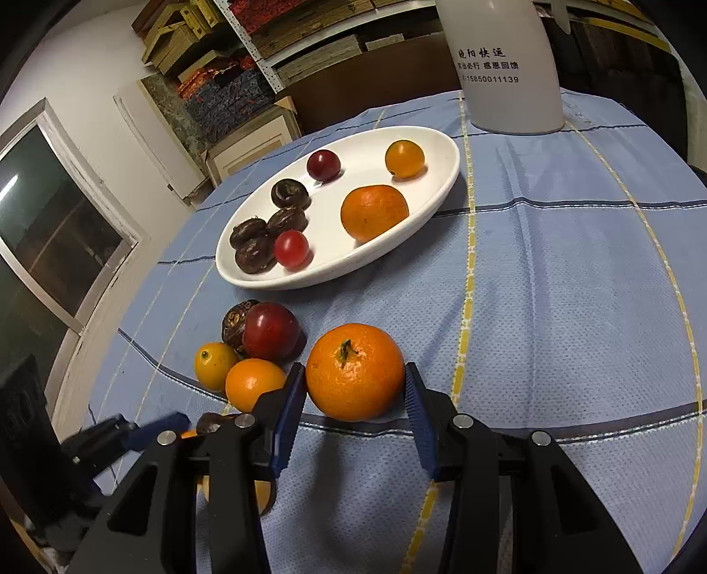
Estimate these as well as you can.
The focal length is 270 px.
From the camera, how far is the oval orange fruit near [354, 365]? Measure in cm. Approx. 10.3 centimetres.
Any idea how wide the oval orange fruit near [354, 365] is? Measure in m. Approx. 0.041 metres.
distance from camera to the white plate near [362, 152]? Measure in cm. Approx. 30.7 centimetres.
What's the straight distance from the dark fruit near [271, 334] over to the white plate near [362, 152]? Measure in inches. Approx. 10.3 inches.
